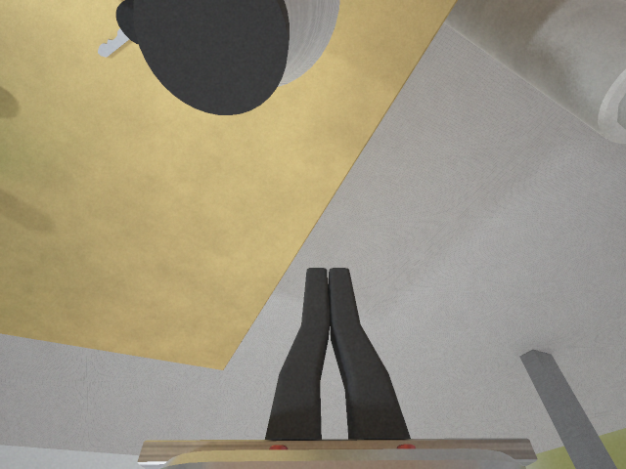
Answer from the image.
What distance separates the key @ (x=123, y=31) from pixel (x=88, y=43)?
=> About 0.1 ft apart.
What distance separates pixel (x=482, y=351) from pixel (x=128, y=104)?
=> About 7.6 ft apart.
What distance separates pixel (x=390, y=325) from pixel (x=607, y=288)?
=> About 3.5 ft apart.
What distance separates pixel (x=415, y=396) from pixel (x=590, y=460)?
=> About 3.6 ft apart.
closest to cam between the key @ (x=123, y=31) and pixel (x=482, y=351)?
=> The key @ (x=123, y=31) is in front.
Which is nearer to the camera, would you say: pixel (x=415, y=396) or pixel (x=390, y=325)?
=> Pixel (x=390, y=325) is closer to the camera.
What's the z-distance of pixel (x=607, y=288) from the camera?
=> 5.3 ft, roughly.
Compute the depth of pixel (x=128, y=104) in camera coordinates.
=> Pixel (x=128, y=104) sits about 0.9 ft away.
